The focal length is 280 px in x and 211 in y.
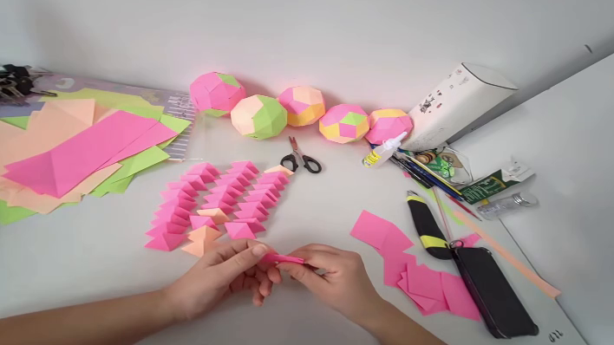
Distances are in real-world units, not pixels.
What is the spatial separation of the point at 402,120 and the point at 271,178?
0.30 m

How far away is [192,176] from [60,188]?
0.16m

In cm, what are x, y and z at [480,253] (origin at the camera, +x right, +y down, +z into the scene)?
(26.6, 17.0, 45.8)

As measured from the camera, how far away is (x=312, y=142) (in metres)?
0.54

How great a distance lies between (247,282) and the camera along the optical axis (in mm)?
297

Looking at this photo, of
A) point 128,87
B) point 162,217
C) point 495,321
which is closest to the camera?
point 162,217

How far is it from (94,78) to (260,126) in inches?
13.02

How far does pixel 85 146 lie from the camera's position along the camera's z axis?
361 millimetres

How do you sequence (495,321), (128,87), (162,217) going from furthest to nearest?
(128,87), (495,321), (162,217)

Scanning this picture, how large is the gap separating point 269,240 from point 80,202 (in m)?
0.25

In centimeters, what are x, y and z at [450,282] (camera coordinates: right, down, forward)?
(20.1, 21.1, 41.3)

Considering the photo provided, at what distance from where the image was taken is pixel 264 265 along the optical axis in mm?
295

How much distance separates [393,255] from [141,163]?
0.41 meters

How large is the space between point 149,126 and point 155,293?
12.95 inches

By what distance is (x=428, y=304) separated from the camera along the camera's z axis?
14.77 inches

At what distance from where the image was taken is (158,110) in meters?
0.46

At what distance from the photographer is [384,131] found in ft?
1.81

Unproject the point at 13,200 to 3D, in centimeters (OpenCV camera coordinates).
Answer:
(-34.7, 4.3, 28.8)

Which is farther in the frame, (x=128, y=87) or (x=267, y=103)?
(x=128, y=87)

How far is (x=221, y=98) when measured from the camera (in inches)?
17.60

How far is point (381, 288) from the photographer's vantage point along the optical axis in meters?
0.37

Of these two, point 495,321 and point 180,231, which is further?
point 495,321
